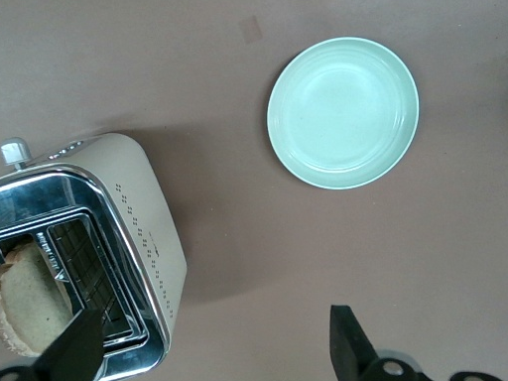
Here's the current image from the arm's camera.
Measured against the claw, the toaster lies left.
Of the two candidates, the plate at column 342, row 113 and the bread at column 29, row 314, the one nearest the TCP is the bread.
Projected onto the approach axis, the distance from the fingertips to the toaster comes to 7.6 inches.
